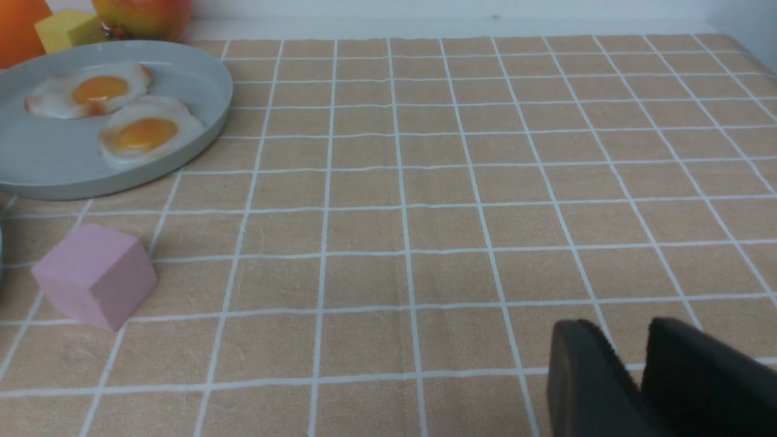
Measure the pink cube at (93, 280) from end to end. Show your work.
Actual size ≈ 5.2 cm
Opposite edges: (60, 311), (139, 240)
Apparent size = √((139 - 60)² + (311 - 240)²) = 106 px
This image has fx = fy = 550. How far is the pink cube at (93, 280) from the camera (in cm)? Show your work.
Depth = focal length · actual size / apparent size = 550 · 5.2 / 106 = 27.0 cm
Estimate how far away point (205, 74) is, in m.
0.433
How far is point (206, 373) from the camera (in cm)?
25.5
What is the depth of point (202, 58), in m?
0.436
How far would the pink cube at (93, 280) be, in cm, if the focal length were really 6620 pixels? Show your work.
Depth = focal length · actual size / apparent size = 6620 · 5.2 / 106 = 324.8 cm
